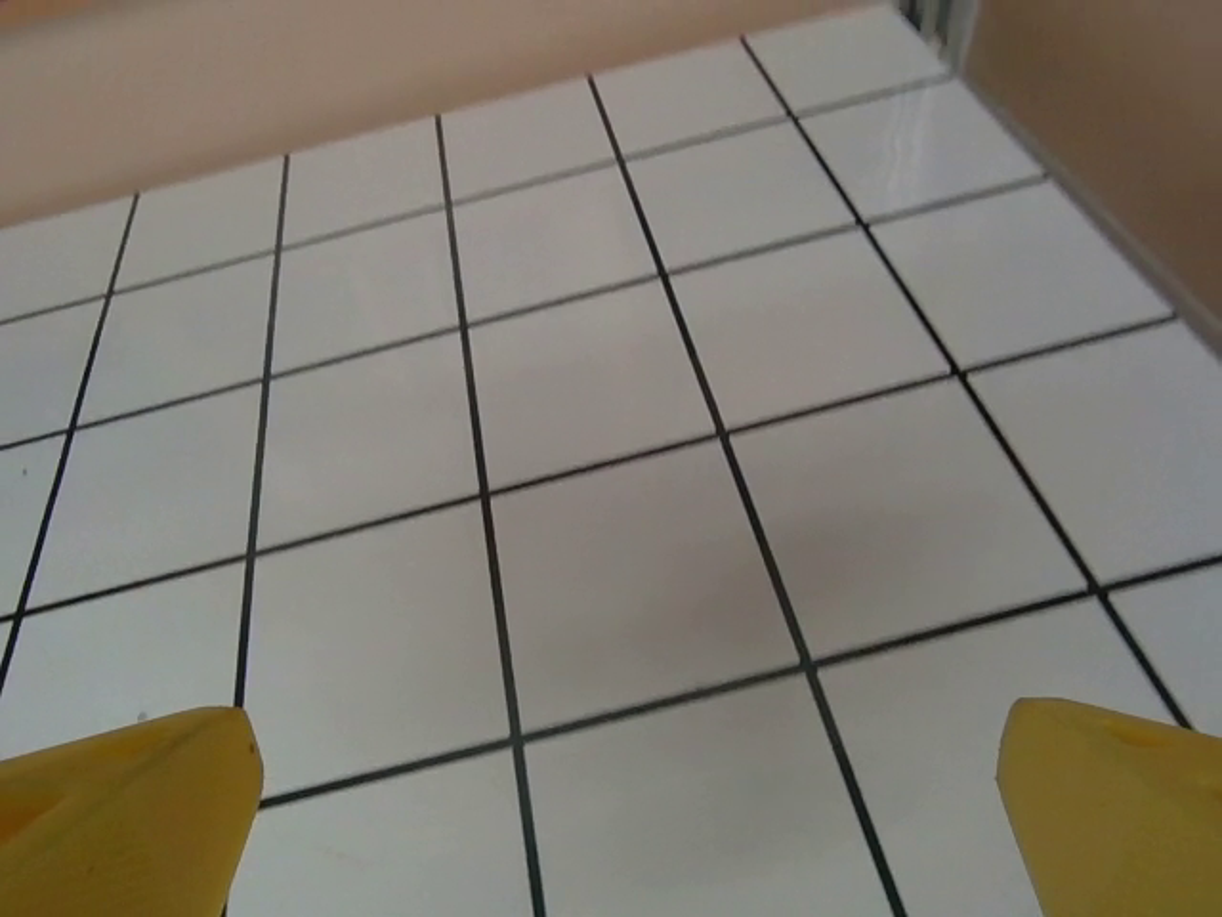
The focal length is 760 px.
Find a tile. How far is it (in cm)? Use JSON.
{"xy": [707, 807], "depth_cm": 23.0}
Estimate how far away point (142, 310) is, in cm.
41.1
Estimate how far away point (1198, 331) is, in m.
0.307
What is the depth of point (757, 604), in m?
0.264
